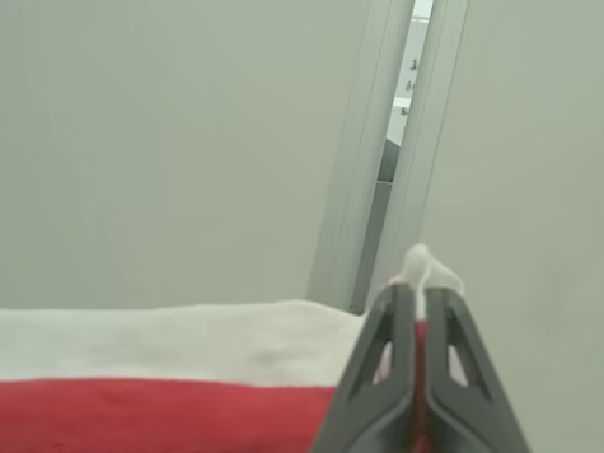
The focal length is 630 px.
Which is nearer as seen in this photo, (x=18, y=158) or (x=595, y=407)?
(x=595, y=407)

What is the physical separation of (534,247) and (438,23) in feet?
0.67

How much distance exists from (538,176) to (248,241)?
0.25m

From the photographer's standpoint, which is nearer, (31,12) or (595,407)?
(595,407)

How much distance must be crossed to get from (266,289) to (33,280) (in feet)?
0.74

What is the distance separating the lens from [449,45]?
520 mm

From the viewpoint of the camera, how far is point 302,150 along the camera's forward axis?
1.836 feet

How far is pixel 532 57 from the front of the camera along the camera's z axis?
498mm

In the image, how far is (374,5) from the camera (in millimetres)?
554

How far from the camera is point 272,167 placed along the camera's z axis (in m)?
0.56

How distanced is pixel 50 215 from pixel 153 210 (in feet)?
0.33

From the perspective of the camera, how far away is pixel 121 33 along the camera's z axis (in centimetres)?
61.5

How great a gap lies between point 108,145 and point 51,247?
109mm

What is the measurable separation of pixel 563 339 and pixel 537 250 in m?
0.07

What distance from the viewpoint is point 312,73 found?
56.4cm

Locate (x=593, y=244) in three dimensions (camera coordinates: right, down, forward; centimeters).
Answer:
(22.8, 1.4, 46.8)

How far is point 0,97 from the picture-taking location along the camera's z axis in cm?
64.3

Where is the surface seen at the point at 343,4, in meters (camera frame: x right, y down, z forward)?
(0.038, -0.195, 0.562)

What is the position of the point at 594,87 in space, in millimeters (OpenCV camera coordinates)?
(234, -112, 481)

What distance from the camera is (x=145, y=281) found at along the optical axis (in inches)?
23.28
